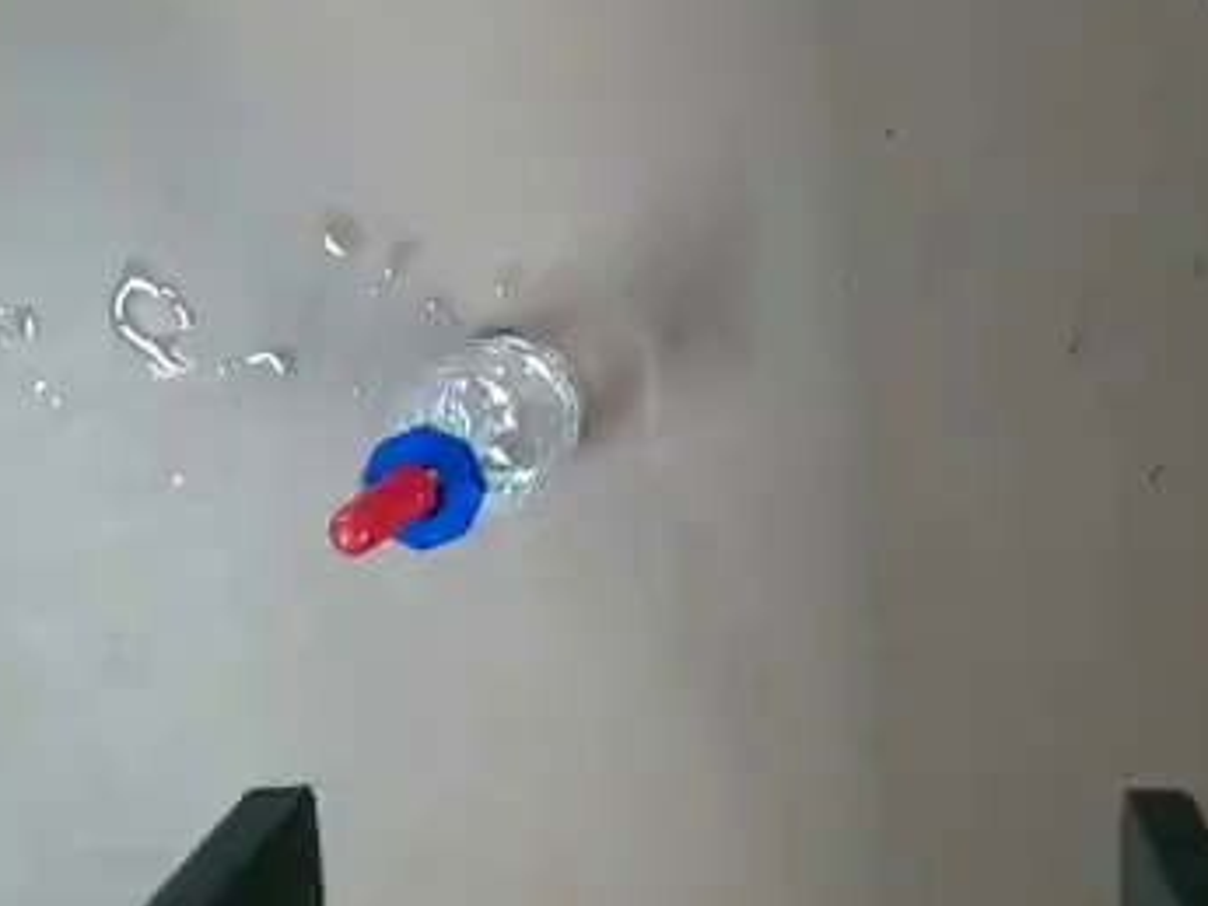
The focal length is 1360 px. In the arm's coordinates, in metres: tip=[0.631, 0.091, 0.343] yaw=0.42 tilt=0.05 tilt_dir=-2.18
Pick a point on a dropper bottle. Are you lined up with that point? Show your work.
Dropper bottle: pixel (456, 453)
Spot straight below the gripper: (827, 350)
Gap right in the picture: about -0.105 m
Gap up in the picture: about -0.014 m
Picture right, in the arm's axes = (cos(yaw), sin(yaw)) = (cos(0.42), sin(0.42)) = (0.913, 0.408)
Picture up, in the arm's axes = (-sin(yaw), cos(yaw)) = (-0.408, 0.913)
Move = gap right * picture right + gap up * picture up = -0.105 * (0.913, 0.408) + (-0.014) * (-0.408, 0.913) = (-0.090, -0.056) m
New position = tip + move = (0.631, 0.091) + (-0.090, -0.056) = (0.541, 0.035) m
Length of the move = sqrt((-0.090)^2 + (-0.056)^2) = 0.106 m
Lined up (within 0.02 m)? 0.106 >= 0.02, so no
